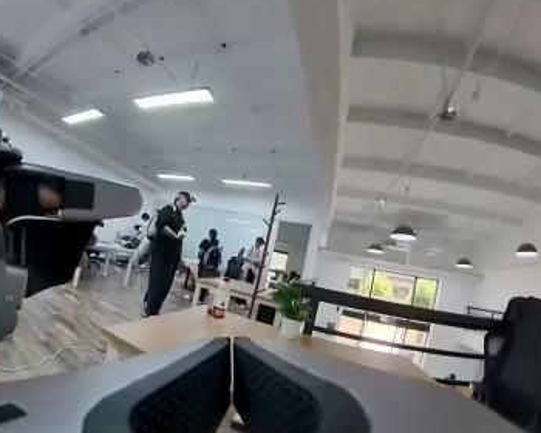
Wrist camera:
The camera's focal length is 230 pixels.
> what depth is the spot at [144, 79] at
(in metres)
That's 3.48 m.
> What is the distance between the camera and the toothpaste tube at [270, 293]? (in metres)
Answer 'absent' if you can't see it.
absent
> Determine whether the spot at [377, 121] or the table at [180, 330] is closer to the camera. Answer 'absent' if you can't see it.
The table at [180, 330], it seems.
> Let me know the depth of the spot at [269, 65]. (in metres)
Roughly 3.07 m from the viewpoint.
